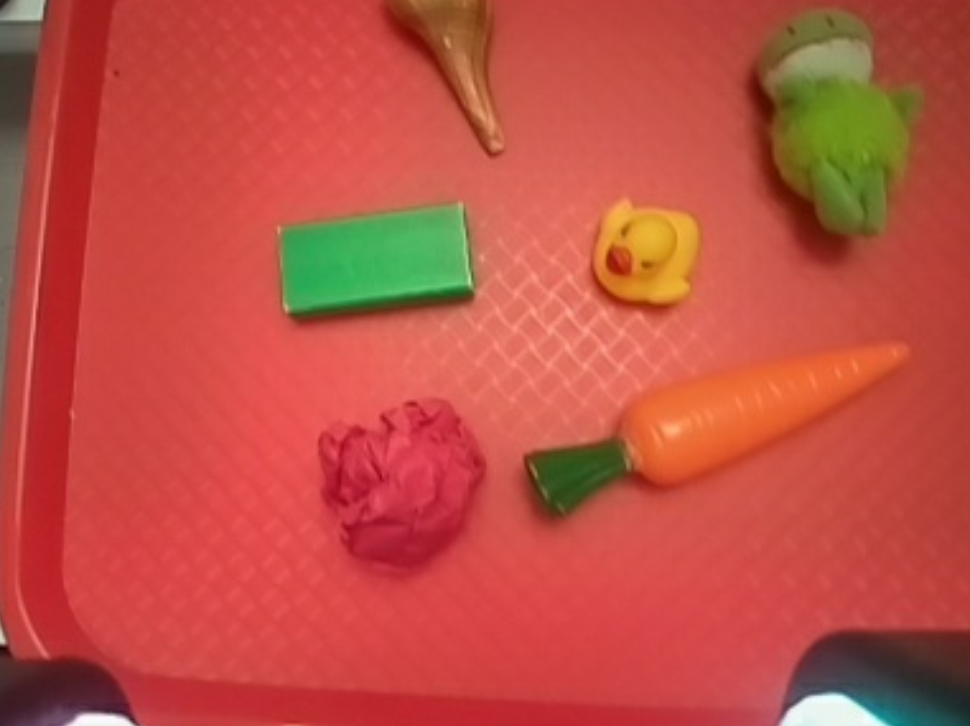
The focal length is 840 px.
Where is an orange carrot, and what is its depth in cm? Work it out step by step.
Position in the image: (688, 429)
Edges: (707, 379), (734, 458)
Span in the image = √((734 - 707)² + (458 - 379)²) = 83 px
Real span ≈ 2.6 cm
Depth = focal length × real span / span in the image = 840 × 2.6 / 83 = 26.3 cm
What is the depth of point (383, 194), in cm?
28.6
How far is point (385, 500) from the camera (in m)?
0.231
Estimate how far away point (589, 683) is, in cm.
26.7
